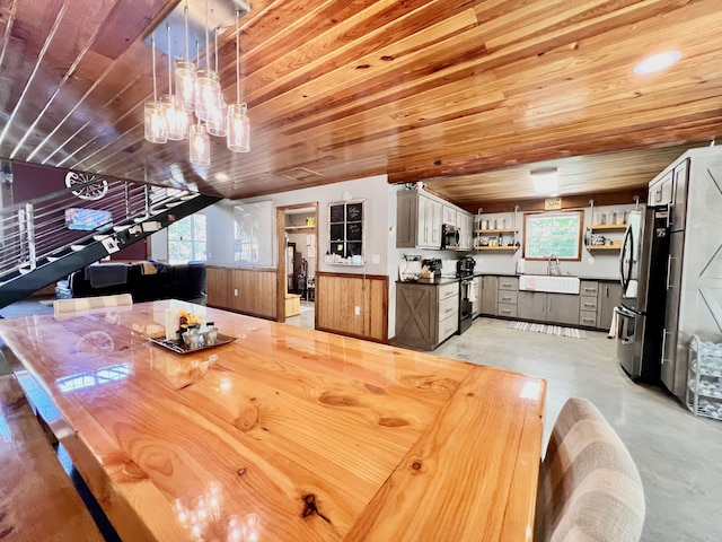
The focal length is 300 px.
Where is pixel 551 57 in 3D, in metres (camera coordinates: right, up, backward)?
(1.09, 1.22, -1.71)

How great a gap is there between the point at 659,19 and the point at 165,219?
6724 mm

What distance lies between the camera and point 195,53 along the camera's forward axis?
1760 mm

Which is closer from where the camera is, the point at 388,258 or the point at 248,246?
the point at 388,258

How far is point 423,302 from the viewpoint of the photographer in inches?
161

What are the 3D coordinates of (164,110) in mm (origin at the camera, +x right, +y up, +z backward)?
(-1070, 874, -1624)

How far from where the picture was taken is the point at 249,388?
1016 mm

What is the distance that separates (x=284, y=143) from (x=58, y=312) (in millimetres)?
2358

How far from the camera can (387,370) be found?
1186 mm

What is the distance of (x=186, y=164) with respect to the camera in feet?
13.1

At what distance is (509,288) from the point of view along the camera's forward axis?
5.92 m

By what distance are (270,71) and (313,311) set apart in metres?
5.19

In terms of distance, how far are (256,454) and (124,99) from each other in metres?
2.81

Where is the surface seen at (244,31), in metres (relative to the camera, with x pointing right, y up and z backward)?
(-0.61, 1.26, -1.56)

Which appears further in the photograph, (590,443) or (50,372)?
(50,372)

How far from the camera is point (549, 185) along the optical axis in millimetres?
4730

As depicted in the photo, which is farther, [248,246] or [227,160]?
[248,246]

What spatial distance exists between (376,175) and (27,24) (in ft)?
10.9

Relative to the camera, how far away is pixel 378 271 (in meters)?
4.27

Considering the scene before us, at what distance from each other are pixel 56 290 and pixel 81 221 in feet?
6.63

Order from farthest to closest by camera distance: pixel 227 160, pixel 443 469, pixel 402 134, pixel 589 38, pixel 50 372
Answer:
1. pixel 227 160
2. pixel 402 134
3. pixel 589 38
4. pixel 50 372
5. pixel 443 469

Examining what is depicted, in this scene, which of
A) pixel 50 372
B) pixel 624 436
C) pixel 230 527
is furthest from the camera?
pixel 624 436

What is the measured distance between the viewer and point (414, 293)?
4.18 metres
